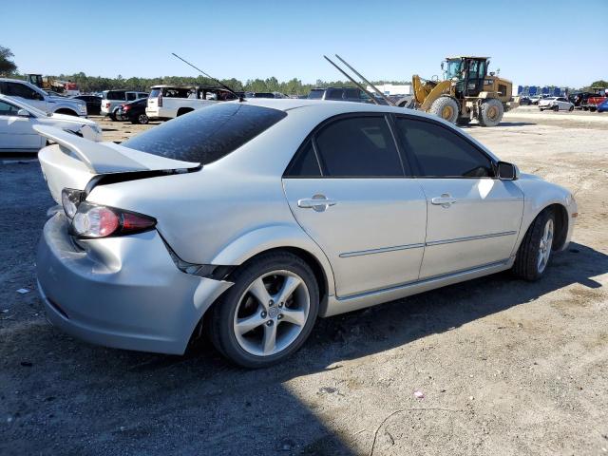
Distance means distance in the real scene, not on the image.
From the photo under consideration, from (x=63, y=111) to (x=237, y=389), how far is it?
17503mm

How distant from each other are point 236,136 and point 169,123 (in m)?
0.87

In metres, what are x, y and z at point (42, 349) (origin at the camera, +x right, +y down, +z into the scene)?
(-1.60, 0.74, 3.04)

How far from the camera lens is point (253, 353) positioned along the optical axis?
2865 millimetres

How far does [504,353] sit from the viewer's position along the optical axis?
3.26 m

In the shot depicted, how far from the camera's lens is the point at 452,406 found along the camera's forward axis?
2.67 m

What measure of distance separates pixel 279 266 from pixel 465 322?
1.69m

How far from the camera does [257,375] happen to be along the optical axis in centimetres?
288

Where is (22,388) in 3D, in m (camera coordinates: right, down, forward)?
(-1.51, 0.86, 2.65)

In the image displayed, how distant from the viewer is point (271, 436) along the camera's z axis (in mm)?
2383

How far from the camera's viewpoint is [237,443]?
2328mm

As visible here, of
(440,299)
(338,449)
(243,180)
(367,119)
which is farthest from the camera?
(440,299)

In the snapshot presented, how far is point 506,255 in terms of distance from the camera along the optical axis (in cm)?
421

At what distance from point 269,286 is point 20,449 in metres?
1.43

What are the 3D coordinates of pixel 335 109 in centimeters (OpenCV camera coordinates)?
(21, -79, 329)

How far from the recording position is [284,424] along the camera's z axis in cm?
247

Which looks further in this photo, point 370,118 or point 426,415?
point 370,118

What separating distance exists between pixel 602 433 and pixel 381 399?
110 centimetres

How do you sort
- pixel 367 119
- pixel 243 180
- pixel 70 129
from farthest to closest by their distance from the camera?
pixel 70 129 → pixel 367 119 → pixel 243 180

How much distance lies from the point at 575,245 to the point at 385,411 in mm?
4262

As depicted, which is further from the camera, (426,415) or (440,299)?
(440,299)

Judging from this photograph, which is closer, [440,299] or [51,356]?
[51,356]

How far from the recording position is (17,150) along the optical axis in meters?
11.1
